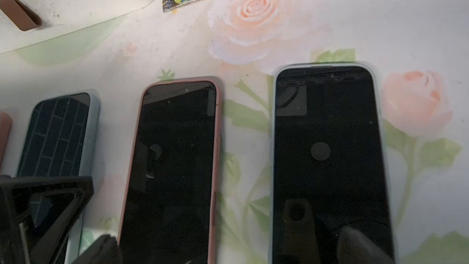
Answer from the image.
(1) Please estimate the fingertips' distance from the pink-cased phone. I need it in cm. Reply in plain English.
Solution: The gap is 11.1 centimetres.
